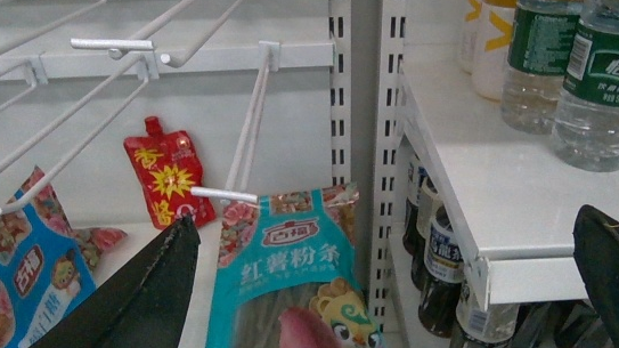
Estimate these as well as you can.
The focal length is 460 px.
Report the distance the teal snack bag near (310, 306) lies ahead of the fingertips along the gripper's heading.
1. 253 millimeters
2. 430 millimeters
1
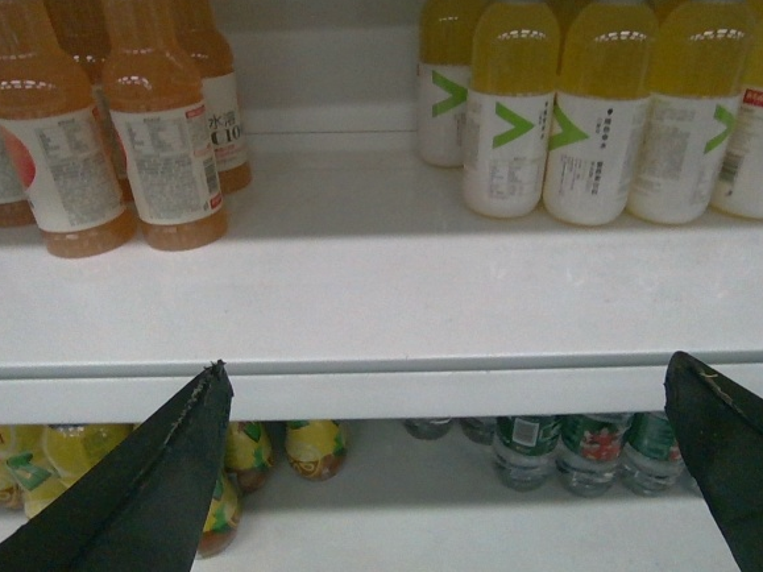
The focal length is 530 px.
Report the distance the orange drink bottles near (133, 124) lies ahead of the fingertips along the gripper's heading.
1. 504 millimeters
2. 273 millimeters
2
